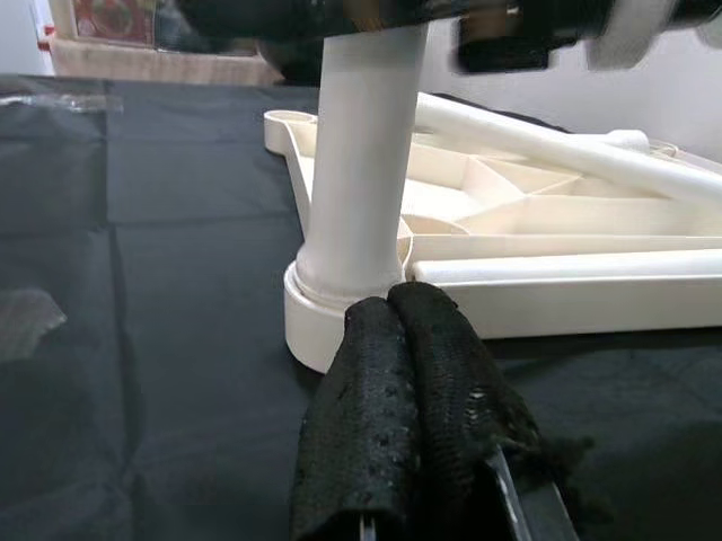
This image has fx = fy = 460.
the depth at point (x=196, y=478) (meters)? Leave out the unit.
0.155
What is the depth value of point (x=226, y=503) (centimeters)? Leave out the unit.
14.9
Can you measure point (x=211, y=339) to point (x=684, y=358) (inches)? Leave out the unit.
9.8
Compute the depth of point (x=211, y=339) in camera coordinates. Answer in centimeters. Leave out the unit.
21.6
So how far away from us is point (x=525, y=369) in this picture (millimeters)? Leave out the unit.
223
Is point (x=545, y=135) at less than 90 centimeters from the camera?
yep
